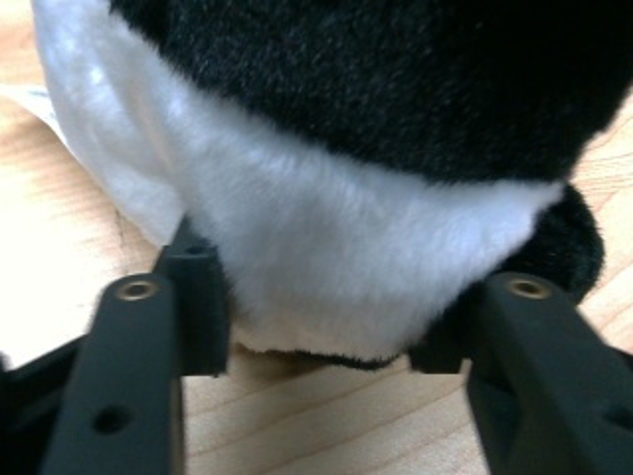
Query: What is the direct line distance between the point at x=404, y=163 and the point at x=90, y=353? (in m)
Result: 0.056 m
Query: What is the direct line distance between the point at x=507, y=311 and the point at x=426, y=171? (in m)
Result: 0.027 m
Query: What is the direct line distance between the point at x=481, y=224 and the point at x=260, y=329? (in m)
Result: 0.049 m
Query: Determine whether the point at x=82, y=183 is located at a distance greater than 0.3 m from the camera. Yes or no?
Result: no
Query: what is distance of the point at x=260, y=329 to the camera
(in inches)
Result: 3.6 in
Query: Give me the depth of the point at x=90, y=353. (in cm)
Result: 5.9 cm
